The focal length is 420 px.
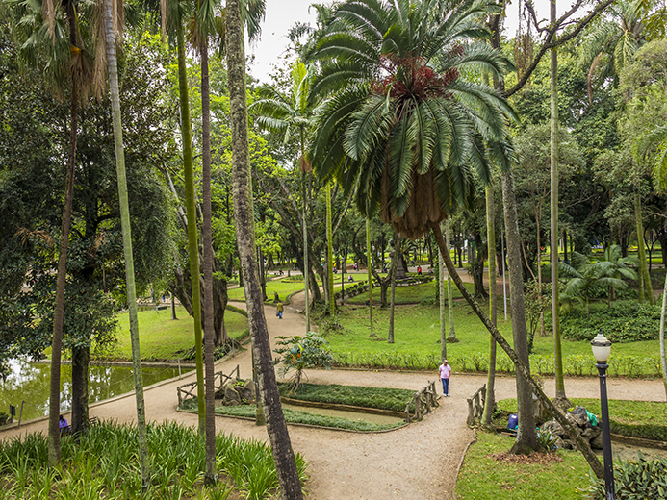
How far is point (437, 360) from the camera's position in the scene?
19.0m

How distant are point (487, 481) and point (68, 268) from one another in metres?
11.4

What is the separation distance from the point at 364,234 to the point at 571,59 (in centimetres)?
2281

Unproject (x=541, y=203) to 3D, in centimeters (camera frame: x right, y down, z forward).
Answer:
(1226, -276, 2494)

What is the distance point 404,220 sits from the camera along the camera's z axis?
848cm

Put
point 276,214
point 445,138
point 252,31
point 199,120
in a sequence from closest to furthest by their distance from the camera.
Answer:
point 445,138 → point 252,31 → point 199,120 → point 276,214

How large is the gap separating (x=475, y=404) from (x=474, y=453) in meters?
2.85

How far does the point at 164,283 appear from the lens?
49.3ft

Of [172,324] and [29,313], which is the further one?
[172,324]

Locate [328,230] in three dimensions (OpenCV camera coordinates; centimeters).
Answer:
(-28, -113, 2384)

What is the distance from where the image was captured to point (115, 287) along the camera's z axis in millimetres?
12418

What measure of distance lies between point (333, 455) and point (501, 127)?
8737 millimetres

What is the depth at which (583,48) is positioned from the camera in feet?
80.5

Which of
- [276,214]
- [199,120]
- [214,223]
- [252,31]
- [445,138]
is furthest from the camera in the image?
[276,214]

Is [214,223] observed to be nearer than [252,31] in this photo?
No

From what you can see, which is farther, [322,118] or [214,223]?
[214,223]

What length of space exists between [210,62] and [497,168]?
14905 millimetres

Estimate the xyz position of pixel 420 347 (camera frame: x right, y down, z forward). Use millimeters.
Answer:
(4632, 5231, 22543)

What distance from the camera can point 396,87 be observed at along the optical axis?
7.98 m

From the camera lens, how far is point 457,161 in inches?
293

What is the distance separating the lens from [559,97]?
2792 centimetres

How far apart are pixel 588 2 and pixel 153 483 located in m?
13.7

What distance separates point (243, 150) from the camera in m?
7.88
